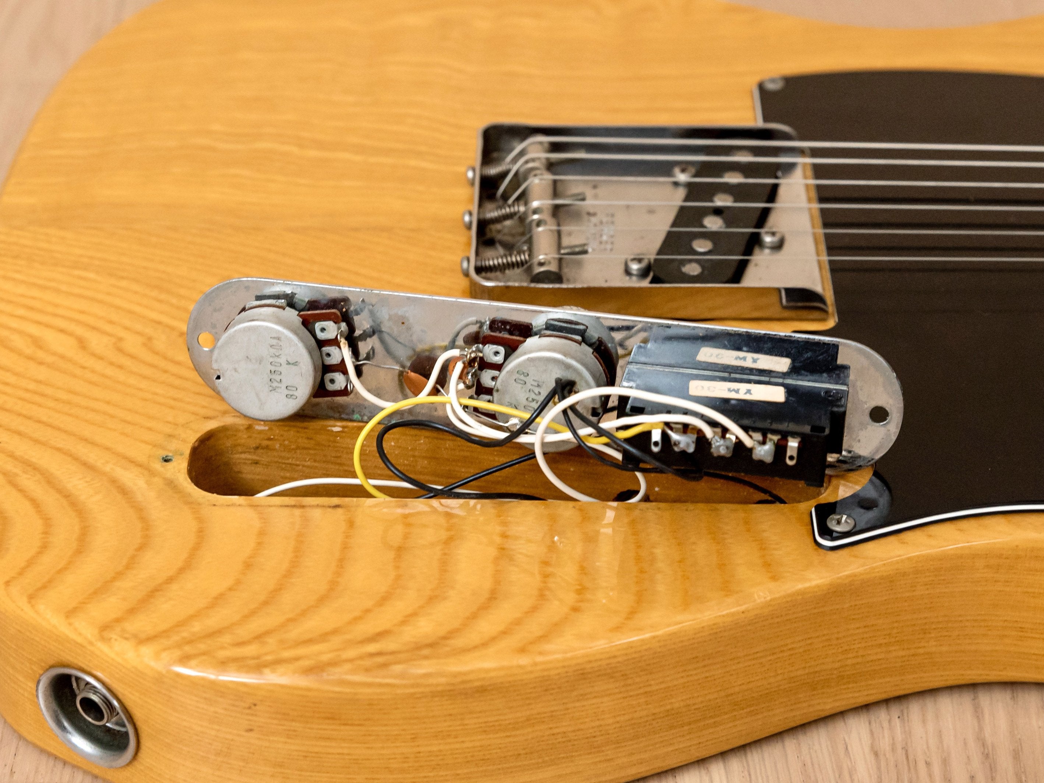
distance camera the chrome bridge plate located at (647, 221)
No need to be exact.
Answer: 397 mm.
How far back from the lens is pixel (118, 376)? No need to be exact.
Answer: 358 mm.
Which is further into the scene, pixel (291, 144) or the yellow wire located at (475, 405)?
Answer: Pixel (291, 144).
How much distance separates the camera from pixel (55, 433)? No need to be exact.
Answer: 345 mm.
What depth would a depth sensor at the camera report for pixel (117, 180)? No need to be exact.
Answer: 408 mm.
